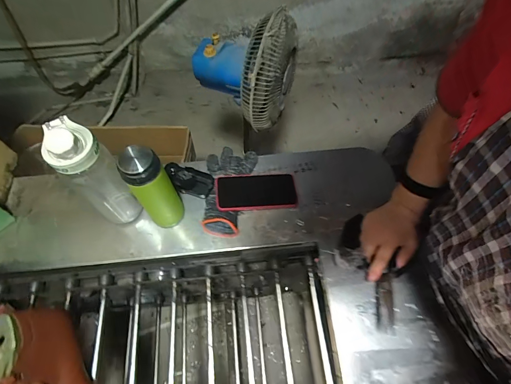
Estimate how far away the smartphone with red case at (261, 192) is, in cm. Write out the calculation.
Opposite edges: (215, 194), (296, 191)
Physical span ≈ 16.7 cm
Span in the image = √((296 - 215)² + (194 - 191)²) = 81 px
Focal length ≈ 310 px
Distance = focal length × physical span / span in the image = 310 × 16.7 / 81 = 63.9 cm
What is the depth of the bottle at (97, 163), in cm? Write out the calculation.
Opposite edges: (44, 123), (137, 218)
Physical span ≈ 21.9 cm
Span in the image = √((137 - 44)² + (218 - 123)²) = 133 px
Distance = focal length × physical span / span in the image = 310 × 21.9 / 133 = 51.0 cm
